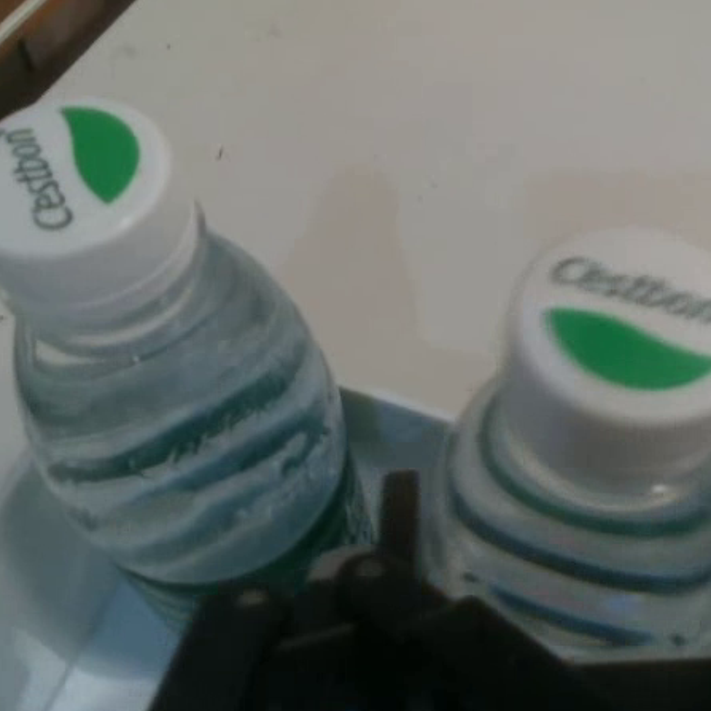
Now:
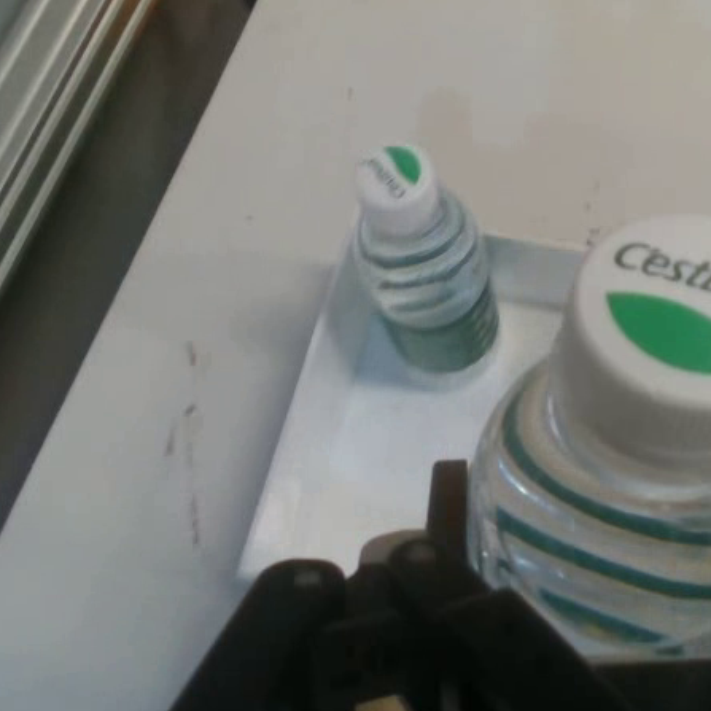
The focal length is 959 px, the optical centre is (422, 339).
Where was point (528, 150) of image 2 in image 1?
[476, 282]
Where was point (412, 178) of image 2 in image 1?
[103, 191]
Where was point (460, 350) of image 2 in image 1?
hidden
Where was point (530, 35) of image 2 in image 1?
[502, 122]
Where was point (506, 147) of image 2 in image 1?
[441, 272]
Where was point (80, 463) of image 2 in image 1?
out of view
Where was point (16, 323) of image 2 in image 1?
out of view
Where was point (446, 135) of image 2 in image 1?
[348, 243]
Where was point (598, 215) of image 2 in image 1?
hidden
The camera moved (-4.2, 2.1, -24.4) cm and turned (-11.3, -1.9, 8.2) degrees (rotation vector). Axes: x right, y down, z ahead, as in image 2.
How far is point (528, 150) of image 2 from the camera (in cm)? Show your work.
Match in image 1: (476, 282)
Lens distortion: small
Corrected for the turn = (476, 282) rotated by (11.3, 1.9, -8.2) degrees = (487, 78)
Parallax in y = 78 − 150 = -72 px
Pixels from centre = 78 − 339 = -261 px
Depth = (focal length × move down − pixels from centre × move ahead) / parallax = (959 × 2.1 − (-261) × (-24.4)) / (-72) = (2013.9 − 6368.4) / (-72) = -4354.5 / (-72) = 60.5 cm
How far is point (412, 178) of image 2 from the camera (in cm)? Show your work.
Match in image 1: (103, 191)
Lens distortion: small
Corrected for the turn = (103, 191) rotated by (11.3, 1.9, -8.2) degrees = (92, 40)
Parallax in x = 92 − 412 = -320 px
Pixels from centre = 92 − 422 = -330 px
Depth = (focal length × move right − pixels from centre × move ahead) / parallax = (959 × (-4.2) − (-330) × (-24.4)) / (-320) = (-4027.8 − 8052) / (-320) = -12079.8 / (-320) = 37.7 cm
